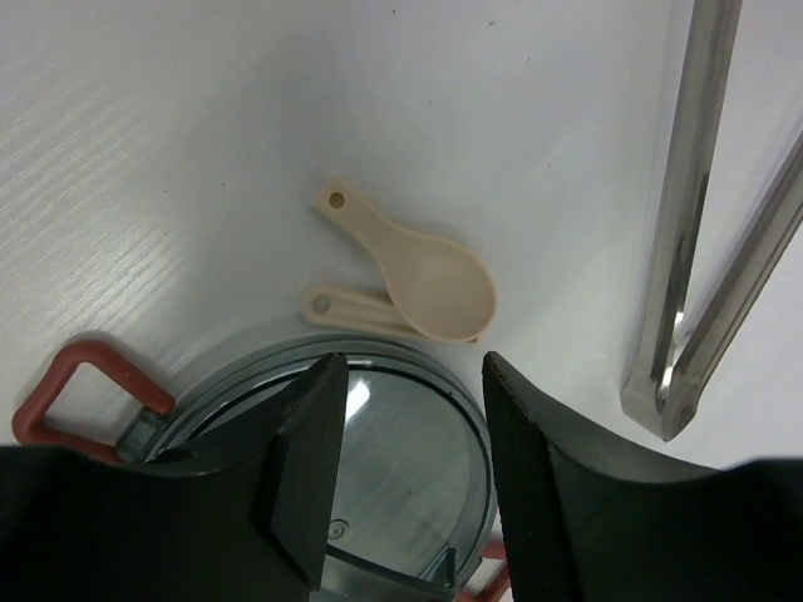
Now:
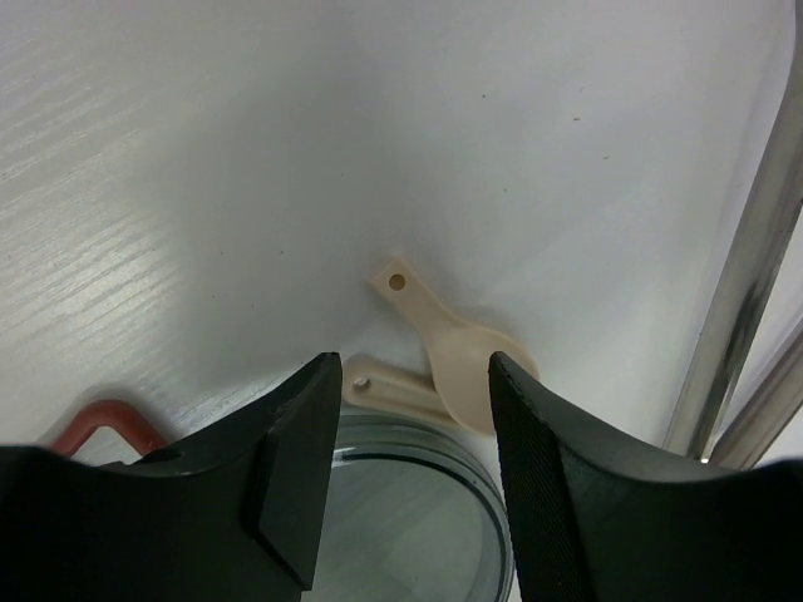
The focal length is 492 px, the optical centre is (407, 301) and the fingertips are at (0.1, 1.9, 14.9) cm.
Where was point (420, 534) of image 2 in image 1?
[408, 448]
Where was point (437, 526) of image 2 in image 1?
[422, 438]
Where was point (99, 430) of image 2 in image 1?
[80, 367]
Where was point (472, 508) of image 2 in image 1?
[453, 418]
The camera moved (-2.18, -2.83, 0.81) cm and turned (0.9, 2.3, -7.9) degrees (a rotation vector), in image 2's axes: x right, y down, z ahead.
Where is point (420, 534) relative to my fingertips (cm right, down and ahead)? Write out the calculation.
Same point in image 1: (408, 448)
Lens distortion: small
Without the rotation = (408, 448) rotated by (-0.9, -2.3, 7.9) degrees = (367, 454)
Disparity in y = 454 − 534 = -80 px
Pixels from centre = 454 − 301 = 153 px
Depth = (focal length × move down − pixels from centre × move ahead) ÷ disparity = (492 × (-2.83) − 153 × 0.81) ÷ (-80) = (-1392.36 − 123.93) ÷ (-80) = -1516.29 ÷ (-80) = 19.0 cm
Right of the camera = (x − centre x) × depth ÷ focal length = (420 − 407) × 19.0 ÷ 492 = 0.5 cm
Down from the camera = (y − centre y) × depth ÷ focal length = (534 − 301) × 19.0 ÷ 492 = 9.0 cm
From the fingertips = (right, down, depth) − fingertips = (0.5, 9.0, 19.0) − (0.1, 1.9, 14.9) = (0.4, 7.1, 4.1) cm
Between the fingers? no
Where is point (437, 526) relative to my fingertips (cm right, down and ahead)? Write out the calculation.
Same point in image 1: (422, 438)
Lens distortion: small
Without the rotation = (422, 438) rotated by (-0.9, -2.3, 7.9) degrees = (383, 446)
Disparity in y = 446 − 526 = -80 px
Pixels from centre = 446 − 301 = 145 px
Depth = (focal length × move down − pixels from centre × move ahead) ÷ disparity = (492 × (-2.83) − 145 × 0.81) ÷ (-80) = (-1392.36 − 117.45) ÷ (-80) = -1509.81 ÷ (-80) = 18.9 cm
Right of the camera = (x − centre x) × depth ÷ focal length = (437 − 407) × 18.9 ÷ 492 = 1.2 cm
Down from the camera = (y − centre y) × depth ÷ focal length = (526 − 301) × 18.9 ÷ 492 = 8.6 cm
From the fingertips = (right, down, depth) − fingertips = (1.2, 8.6, 18.9) − (0.1, 1.9, 14.9) = (1.1, 6.7, 4.0) cm
Between the fingers? no
